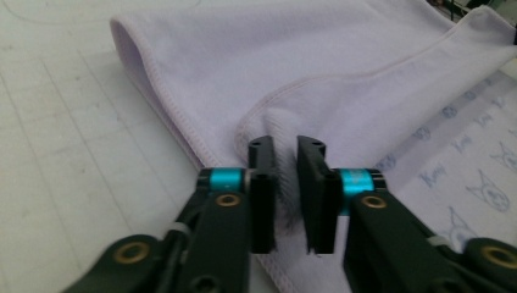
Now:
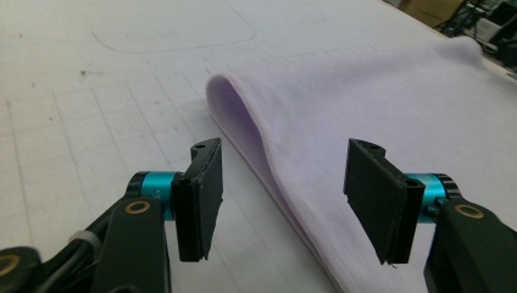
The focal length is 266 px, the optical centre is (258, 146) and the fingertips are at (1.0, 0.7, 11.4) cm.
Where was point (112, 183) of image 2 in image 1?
[14, 168]
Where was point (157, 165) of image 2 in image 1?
[73, 145]
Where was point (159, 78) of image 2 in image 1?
[82, 52]
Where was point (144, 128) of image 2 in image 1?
[59, 106]
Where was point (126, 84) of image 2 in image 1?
[41, 59]
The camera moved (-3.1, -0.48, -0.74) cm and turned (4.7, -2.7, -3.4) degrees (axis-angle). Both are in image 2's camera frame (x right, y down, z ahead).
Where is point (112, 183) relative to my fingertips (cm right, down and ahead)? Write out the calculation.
In image 1: (14, 168)
Lens distortion: small
Without the rotation = (14, 168) rotated by (-4.7, 2.7, 3.4) degrees = (33, 175)
Parallax in x = 33 − 112 = -79 px
Pixels from centre = 33 − 258 = -225 px
Depth = (focal length × move right − pixels from centre × move ahead) ÷ parallax = (266 × (-3.1) − (-225) × (-0.74)) ÷ (-79) = (-824.6 − 166.5) ÷ (-79) = -991.1 ÷ (-79) = 12.5 cm
Right of the camera = (x − centre x) × depth ÷ focal length = (112 − 258) × 12.5 ÷ 266 = -6.9 cm
Down from the camera = (y − centre y) × depth ÷ focal length = (183 − 146) × 12.5 ÷ 266 = 1.7 cm
Offset = (right, down, depth) − fingertips = (-6.9, 1.7, 12.5) − (1.0, 0.7, 11.4) = (-7.9, 1.0, 1.1) cm
If I closed now, would that point be between the fingertips? no
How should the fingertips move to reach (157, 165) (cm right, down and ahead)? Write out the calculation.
In image 1: (73, 145)
Lens distortion: small
Without the rotation = (73, 145) rotated by (-4.7, 2.7, 3.4) degrees = (91, 156)
Parallax in x = 91 − 157 = -66 px
Pixels from centre = 91 − 258 = -167 px
Depth = (focal length × move right − pixels from centre × move ahead) ÷ parallax = (266 × (-3.1) − (-167) × (-0.74)) ÷ (-66) = (-824.6 − 123.58) ÷ (-66) = -948.18 ÷ (-66) = 14.4 cm
Right of the camera = (x − centre x) × depth ÷ focal length = (157 − 258) × 14.4 ÷ 266 = -5.5 cm
Down from the camera = (y − centre y) × depth ÷ focal length = (165 − 146) × 14.4 ÷ 266 = 1.0 cm
Offset = (right, down, depth) − fingertips = (-5.5, 1.0, 14.4) − (1.0, 0.7, 11.4) = (-6.5, 0.3, 3.0) cm
If I closed now, would that point be between the fingertips? no
